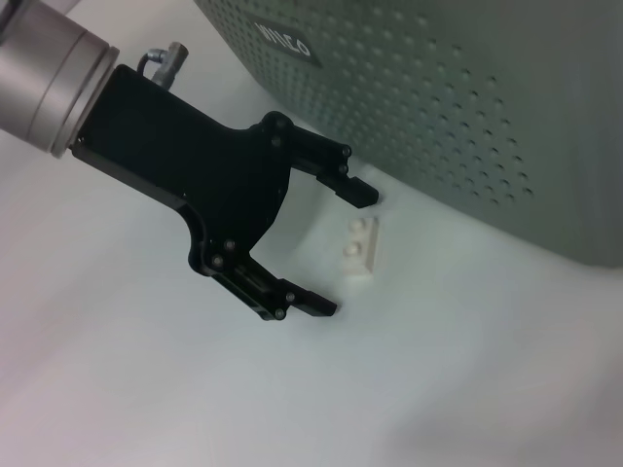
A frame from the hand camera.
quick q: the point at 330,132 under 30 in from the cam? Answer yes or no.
yes

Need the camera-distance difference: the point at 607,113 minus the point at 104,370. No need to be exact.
about -8 in

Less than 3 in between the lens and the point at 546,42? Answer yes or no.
no

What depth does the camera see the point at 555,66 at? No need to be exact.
about 6 in

